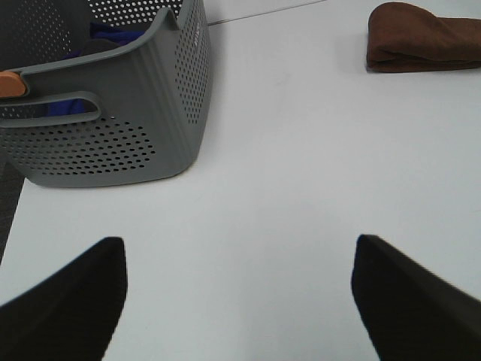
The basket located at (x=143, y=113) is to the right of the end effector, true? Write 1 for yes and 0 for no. 0
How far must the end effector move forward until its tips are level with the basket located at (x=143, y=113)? It's 27.3 cm.
